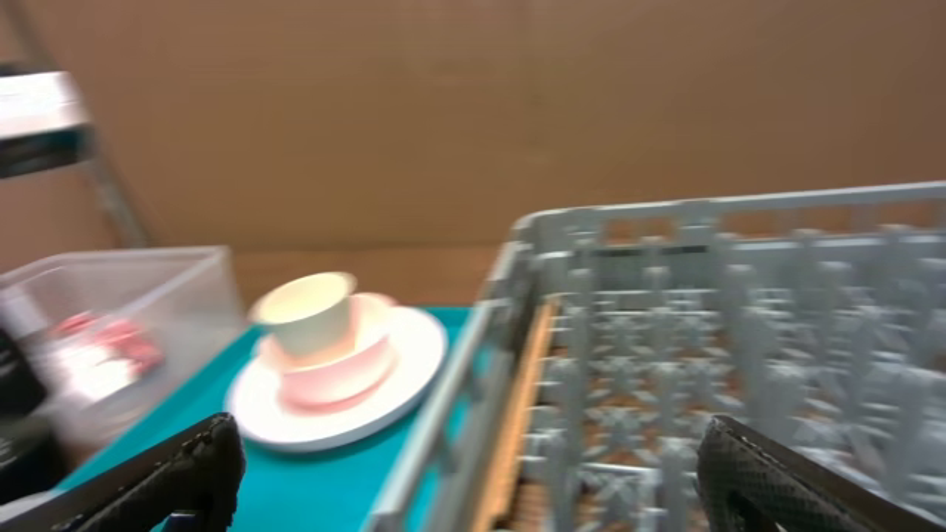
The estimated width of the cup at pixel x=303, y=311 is 8.1 centimeters.
